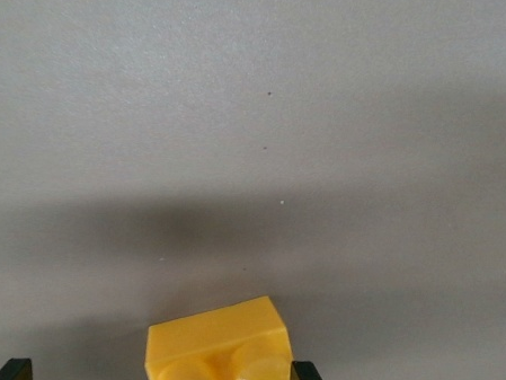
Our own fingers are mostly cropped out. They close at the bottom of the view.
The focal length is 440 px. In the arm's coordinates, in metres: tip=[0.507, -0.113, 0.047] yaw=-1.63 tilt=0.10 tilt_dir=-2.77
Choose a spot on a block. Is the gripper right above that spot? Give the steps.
Block: at (215, 361)
Going straight down, the gripper lands at: (165, 309)
Error right in the picture ≈ 0.021 m
Error up in the picture ≈ -0.008 m
Picture right, in the arm's axes = (cos(yaw), sin(yaw)) = (cos(-1.63), sin(-1.63)) = (-0.059, -0.998)
Picture up, in the arm's axes = (-sin(yaw), cos(yaw)) = (0.998, -0.059)
Move = error right × picture right + error up × picture up = 0.021 × (-0.059, -0.998) + (-0.008) × (0.998, -0.059) = (-0.009, -0.020) m
Goal = tip + move = (0.507, -0.113) + (-0.009, -0.020) = (0.498, -0.133) m
Length of the move = √((-0.009)² + (-0.020)²) = 0.022 m
Lined up (within 0.02 m)? 0.022 ≥ 0.02, so no
